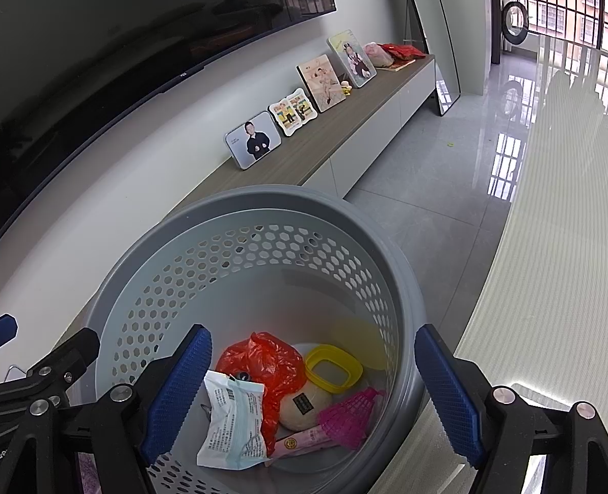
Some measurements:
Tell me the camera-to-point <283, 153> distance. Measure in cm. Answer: It's 90.0 cm away.
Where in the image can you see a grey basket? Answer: <256, 234>
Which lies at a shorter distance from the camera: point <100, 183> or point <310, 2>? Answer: Point <100, 183> is nearer.
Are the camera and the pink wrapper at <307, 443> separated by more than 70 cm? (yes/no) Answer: No
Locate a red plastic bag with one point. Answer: <263, 361>
